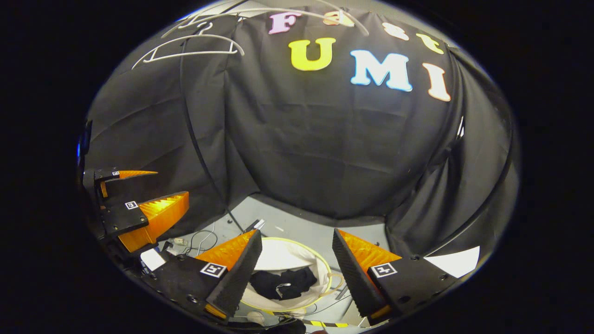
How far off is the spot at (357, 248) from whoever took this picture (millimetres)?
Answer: Approximately 100 mm
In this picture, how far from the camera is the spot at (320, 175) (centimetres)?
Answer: Approximately 95 cm
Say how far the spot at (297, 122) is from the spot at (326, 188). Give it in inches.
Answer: Approximately 20 in
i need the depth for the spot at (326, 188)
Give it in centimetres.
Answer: Approximately 98 cm
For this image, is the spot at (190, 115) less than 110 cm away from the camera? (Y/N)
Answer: Y
